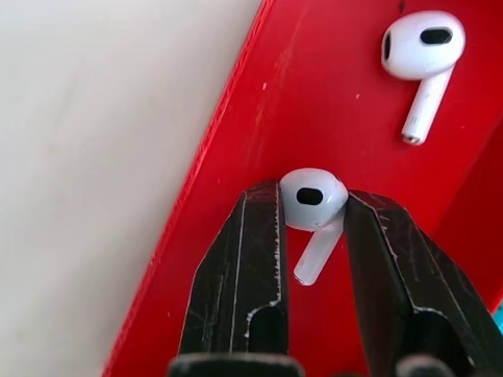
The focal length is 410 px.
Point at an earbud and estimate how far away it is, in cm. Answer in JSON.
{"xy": [425, 42], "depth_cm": 9.0}
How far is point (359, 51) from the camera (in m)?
0.100
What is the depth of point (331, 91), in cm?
10.2
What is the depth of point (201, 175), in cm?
10.3
